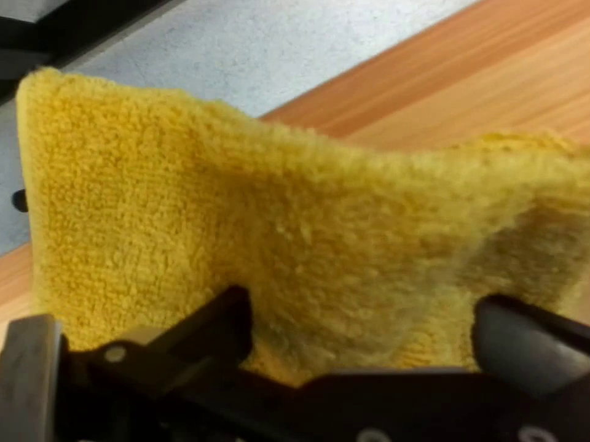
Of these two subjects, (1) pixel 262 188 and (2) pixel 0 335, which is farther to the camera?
(2) pixel 0 335

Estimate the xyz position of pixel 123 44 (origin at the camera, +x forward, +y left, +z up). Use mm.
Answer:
(707, 273, 282)

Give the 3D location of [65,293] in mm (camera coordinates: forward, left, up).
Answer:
(142, 74, -24)

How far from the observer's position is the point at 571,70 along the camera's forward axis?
123 mm

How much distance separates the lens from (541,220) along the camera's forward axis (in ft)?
0.38

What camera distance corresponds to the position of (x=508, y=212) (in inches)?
4.52

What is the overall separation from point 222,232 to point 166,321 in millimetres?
35

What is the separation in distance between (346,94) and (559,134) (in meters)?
0.06

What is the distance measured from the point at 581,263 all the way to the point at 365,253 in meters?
0.06

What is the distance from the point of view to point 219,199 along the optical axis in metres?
0.13

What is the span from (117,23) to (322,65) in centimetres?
30.6

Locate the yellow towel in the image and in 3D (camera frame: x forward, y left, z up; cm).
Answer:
(108, 185), at (13.4, 5.6, 1.1)

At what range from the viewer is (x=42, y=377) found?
83mm

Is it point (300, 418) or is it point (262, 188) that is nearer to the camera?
point (300, 418)

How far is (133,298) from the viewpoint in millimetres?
140

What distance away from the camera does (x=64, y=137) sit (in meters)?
0.13

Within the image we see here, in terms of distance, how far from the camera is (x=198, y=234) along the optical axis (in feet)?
0.44
